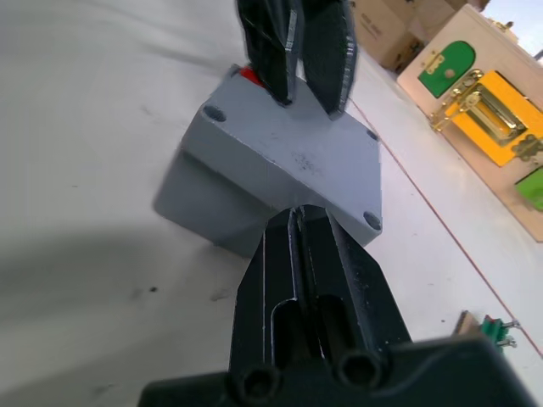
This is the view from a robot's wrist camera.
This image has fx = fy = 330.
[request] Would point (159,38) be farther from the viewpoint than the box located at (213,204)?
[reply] yes
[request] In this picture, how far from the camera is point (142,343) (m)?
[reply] 0.102 m
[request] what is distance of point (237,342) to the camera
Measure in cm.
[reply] 6.2 cm
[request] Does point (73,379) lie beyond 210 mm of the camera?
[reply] no
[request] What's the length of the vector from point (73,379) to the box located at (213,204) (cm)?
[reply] 6.4 cm
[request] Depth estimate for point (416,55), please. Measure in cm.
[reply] 46.7 cm
